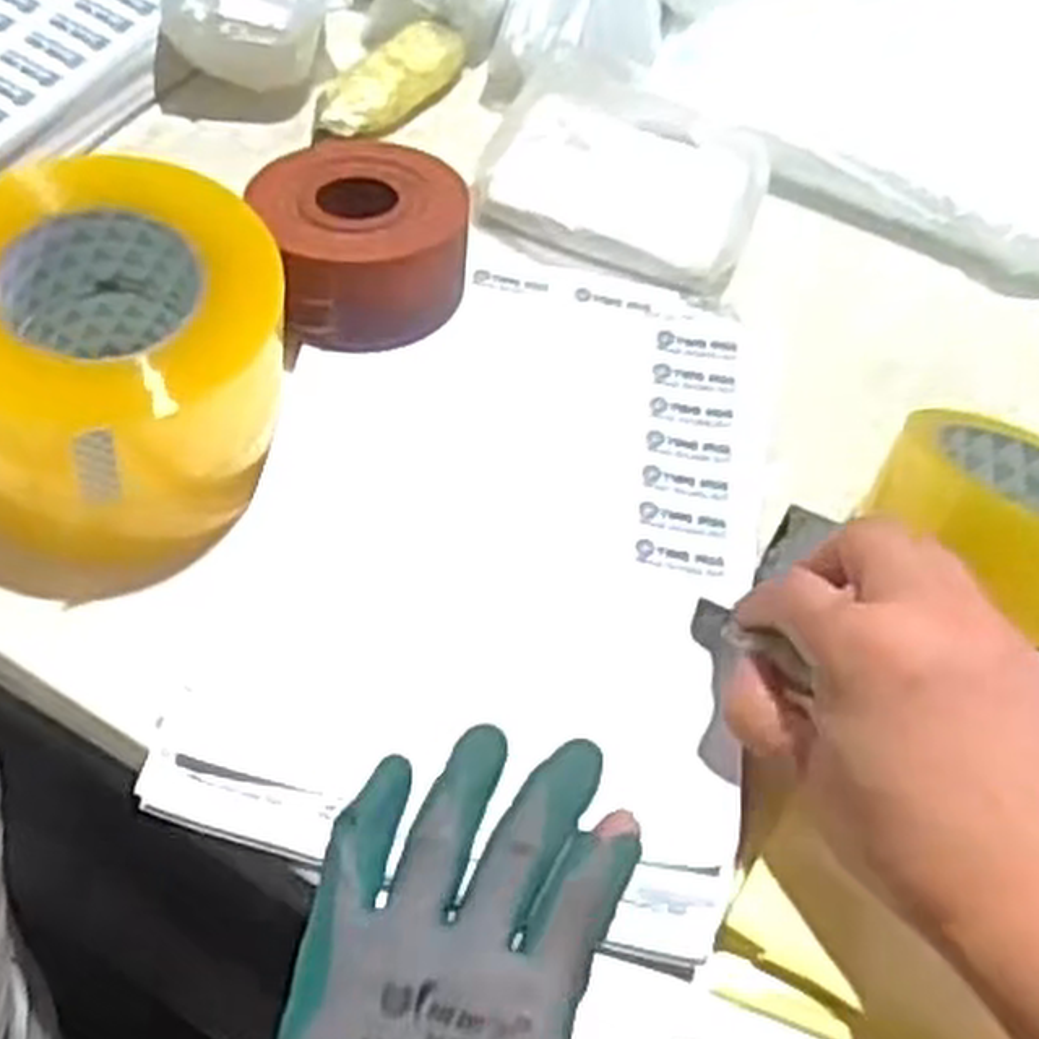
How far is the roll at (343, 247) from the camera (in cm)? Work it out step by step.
Edges: (243, 195), (470, 196)
Actual size ≈ 10.2 cm
Apparent size = √((470 - 243)² + (196 - 195)²) = 227 px
Focal length ≈ 1290 px
Distance = focal length · actual size / apparent size = 1290 · 10.2 / 227 = 58.0 cm
